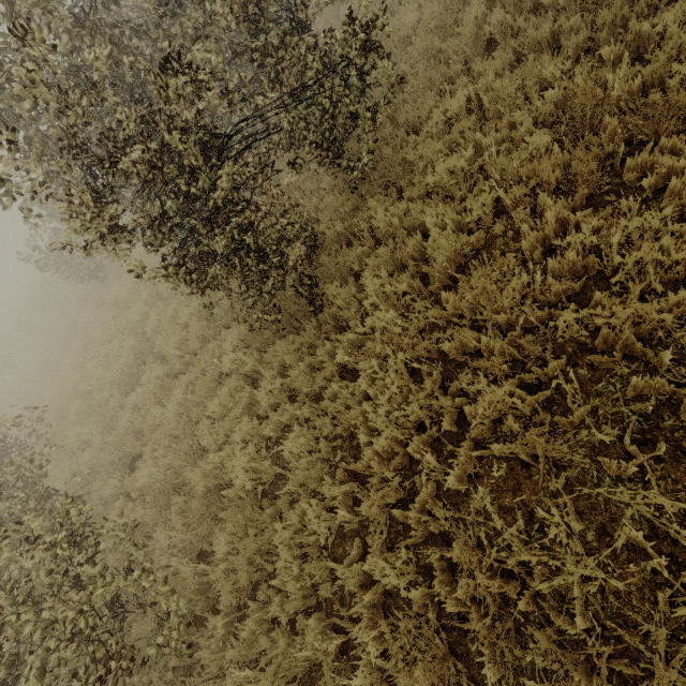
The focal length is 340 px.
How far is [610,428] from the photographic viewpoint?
2822 millimetres

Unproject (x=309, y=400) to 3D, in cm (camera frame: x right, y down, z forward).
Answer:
(-50, 85, 506)

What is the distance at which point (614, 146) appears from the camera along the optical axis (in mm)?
3787

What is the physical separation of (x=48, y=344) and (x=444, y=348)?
20.5m

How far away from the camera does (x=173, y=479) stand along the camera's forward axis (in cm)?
586

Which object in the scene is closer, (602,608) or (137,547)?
(602,608)

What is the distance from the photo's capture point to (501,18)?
16.8 feet

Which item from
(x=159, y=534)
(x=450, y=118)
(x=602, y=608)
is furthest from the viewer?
(x=450, y=118)

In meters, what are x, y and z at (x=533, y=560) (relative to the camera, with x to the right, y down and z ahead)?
(1.30, 1.49, 2.35)

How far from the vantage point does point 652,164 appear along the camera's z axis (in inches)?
132

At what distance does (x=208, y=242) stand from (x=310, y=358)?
1969 millimetres

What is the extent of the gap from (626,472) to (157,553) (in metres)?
6.06

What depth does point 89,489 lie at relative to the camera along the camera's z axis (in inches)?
290

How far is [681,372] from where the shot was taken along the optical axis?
106 inches

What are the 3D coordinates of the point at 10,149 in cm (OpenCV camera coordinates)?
(-258, -150, 265)

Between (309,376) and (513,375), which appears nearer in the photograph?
(513,375)

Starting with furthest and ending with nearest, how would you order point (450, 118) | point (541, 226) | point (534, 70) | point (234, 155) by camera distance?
point (450, 118), point (534, 70), point (541, 226), point (234, 155)

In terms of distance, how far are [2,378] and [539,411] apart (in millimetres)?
29110

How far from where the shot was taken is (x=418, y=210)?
481 centimetres

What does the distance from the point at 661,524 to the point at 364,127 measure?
5628mm

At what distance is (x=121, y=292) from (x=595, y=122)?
1341 centimetres

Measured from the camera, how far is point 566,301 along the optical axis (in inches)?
128
